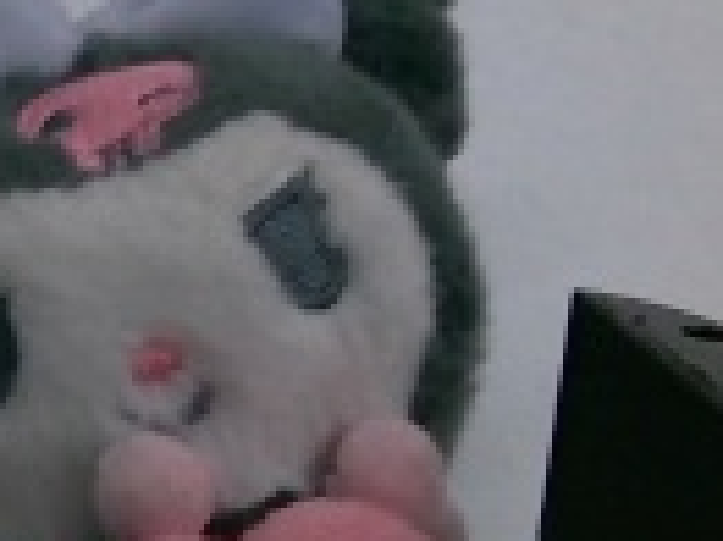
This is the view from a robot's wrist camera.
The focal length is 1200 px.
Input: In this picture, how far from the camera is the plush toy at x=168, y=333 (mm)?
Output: about 101 mm
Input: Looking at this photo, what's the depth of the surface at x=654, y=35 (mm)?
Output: about 204 mm
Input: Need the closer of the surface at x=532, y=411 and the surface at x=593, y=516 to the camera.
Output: the surface at x=593, y=516
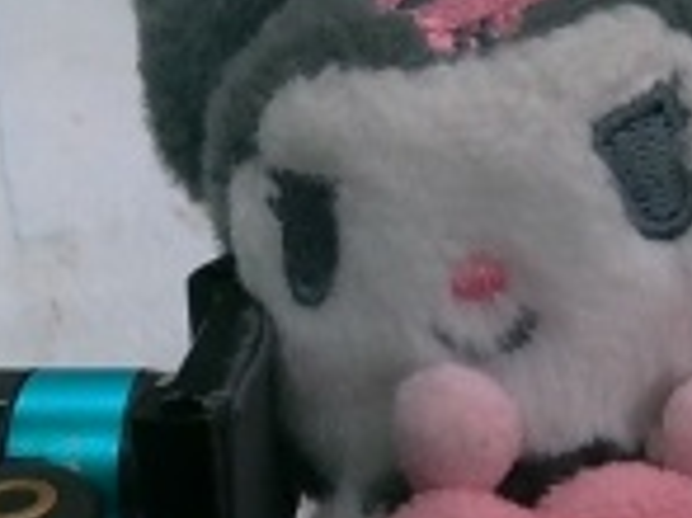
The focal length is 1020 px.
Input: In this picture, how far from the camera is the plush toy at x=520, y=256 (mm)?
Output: about 77 mm
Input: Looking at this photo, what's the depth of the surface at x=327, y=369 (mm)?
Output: about 84 mm
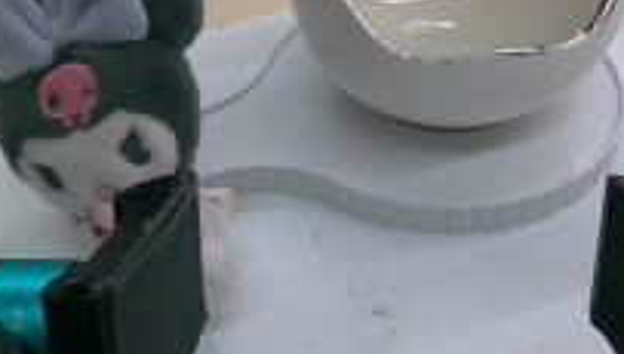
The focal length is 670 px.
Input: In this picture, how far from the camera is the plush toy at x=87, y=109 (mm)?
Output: about 194 mm
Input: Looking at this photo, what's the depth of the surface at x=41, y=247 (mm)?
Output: about 271 mm
